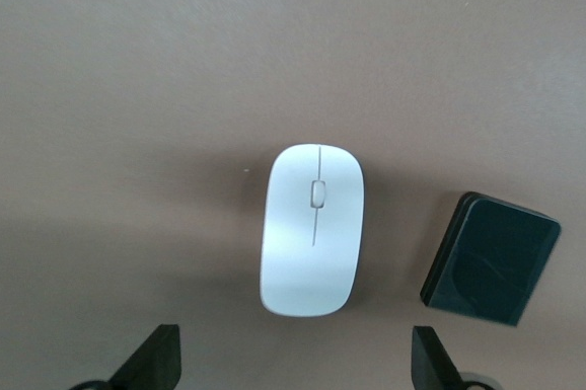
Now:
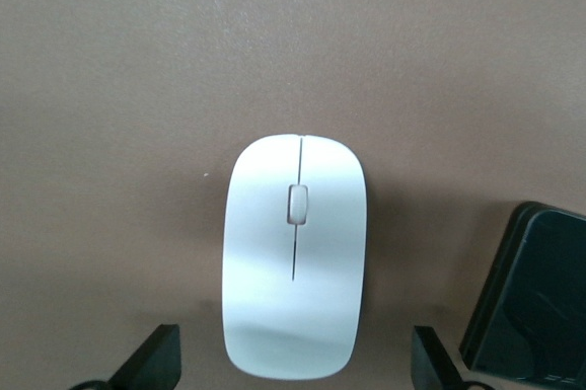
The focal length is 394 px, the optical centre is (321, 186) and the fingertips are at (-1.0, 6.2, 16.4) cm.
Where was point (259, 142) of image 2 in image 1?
[290, 149]
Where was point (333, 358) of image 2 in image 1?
[335, 300]
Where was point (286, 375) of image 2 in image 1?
[301, 313]
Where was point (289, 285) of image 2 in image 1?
[310, 250]
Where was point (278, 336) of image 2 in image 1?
[299, 286]
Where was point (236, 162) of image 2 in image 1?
[274, 163]
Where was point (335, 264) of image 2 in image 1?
[342, 235]
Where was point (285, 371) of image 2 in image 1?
[301, 310]
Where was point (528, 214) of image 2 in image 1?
[470, 200]
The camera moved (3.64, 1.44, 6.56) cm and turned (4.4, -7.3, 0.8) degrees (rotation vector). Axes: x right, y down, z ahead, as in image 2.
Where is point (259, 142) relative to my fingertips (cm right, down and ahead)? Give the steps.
Match in image 1: (290, 149)
Lens distortion: small
Without the rotation = (290, 149) rotated by (-4.4, 7.3, -0.8) degrees = (340, 180)
Shift in x = 340 − 259 = 81 px
Pixels from centre = 340 − 321 = 19 px
Depth = (focal length × move right − pixels from centre × move ahead) / shift = (394 × 3.64 − 19 × 6.56) / 81 = (1434.16 − 124.64) / 81 = 1309.52 / 81 = 16.2 cm
Right of the camera = (x − centre x) × depth / focal length = (259 − 321) × 16.2 / 394 = -2.5 cm
Down from the camera = (y − centre y) × depth / focal length = (142 − 186) × 16.2 / 394 = -1.8 cm
From the fingertips = (right, down, depth) − fingertips = (-2.5, -1.8, 16.2) − (-1.0, 6.2, 16.4) = (-1.5, -8.0, -0.2) cm
Between the fingers? no
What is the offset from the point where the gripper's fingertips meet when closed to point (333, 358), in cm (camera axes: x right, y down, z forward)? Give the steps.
Match in image 1: (335, 300)
Lens distortion: small
Without the rotation = (335, 300) rotated by (-4.4, 7.3, -0.8) degrees = (389, 335)
Shift in x = 389 − 333 = 56 px
Pixels from centre = 389 − 321 = 68 px
Depth = (focal length × move right − pixels from centre × move ahead) / shift = (394 × 3.64 − 68 × 6.56) / 56 = (1434.16 − 446.08) / 56 = 988.08 / 56 = 17.6 cm
Right of the camera = (x − centre x) × depth / focal length = (333 − 321) × 17.6 / 394 = 0.5 cm
Down from the camera = (y − centre y) × depth / focal length = (358 − 186) × 17.6 / 394 = 7.7 cm
From the fingertips = (right, down, depth) − fingertips = (0.5, 7.7, 17.6) − (-1.0, 6.2, 16.4) = (1.5, 1.5, 1.2) cm
Between the fingers? maybe
